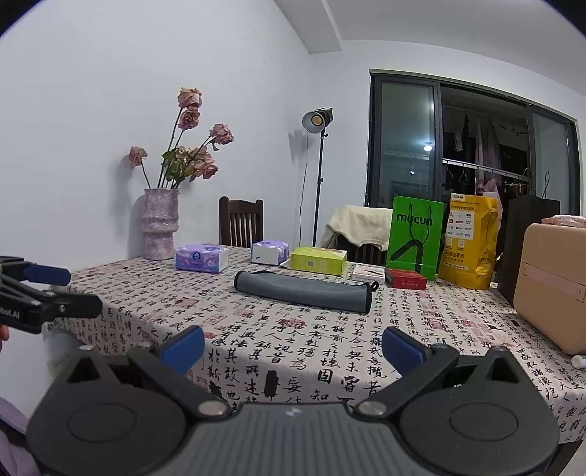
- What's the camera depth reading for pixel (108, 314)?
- 434 mm
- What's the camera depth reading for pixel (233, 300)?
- 544 mm
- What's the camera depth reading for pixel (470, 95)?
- 1871 mm
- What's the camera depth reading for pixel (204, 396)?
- 59 mm
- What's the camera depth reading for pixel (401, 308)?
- 555 mm
